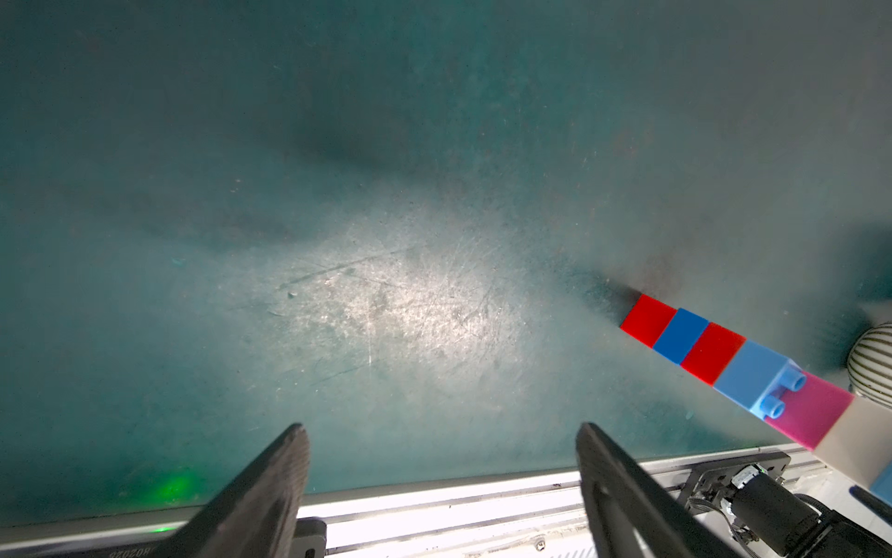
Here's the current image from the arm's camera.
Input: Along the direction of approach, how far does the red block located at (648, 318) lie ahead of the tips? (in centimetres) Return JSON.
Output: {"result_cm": 12.7}
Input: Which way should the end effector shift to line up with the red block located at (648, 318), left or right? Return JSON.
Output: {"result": "right"}
